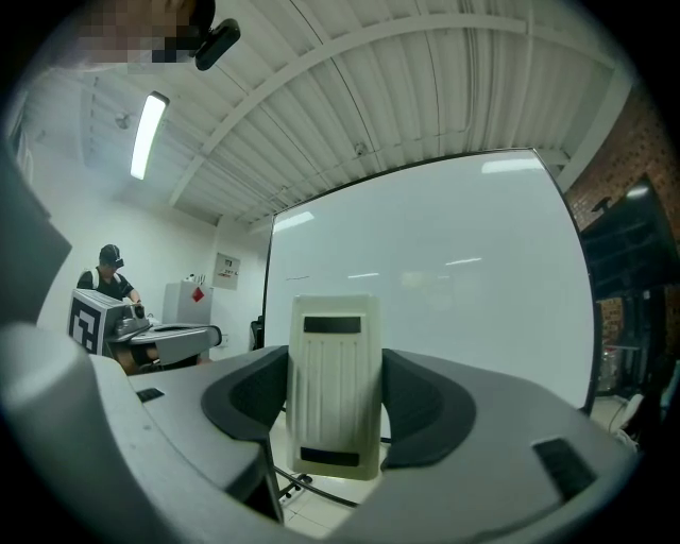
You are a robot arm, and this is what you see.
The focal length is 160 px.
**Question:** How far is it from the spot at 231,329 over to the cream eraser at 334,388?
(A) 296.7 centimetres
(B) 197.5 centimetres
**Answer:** A

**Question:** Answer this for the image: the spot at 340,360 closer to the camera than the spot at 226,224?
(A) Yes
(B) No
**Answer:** A

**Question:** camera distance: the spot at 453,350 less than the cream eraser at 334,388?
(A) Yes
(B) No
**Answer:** B

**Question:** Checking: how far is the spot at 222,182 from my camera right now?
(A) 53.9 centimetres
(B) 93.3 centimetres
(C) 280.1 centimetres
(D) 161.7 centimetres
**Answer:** D

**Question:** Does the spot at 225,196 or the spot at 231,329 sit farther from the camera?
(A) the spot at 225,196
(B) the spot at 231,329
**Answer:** B

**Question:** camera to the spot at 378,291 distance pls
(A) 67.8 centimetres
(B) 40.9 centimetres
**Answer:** B

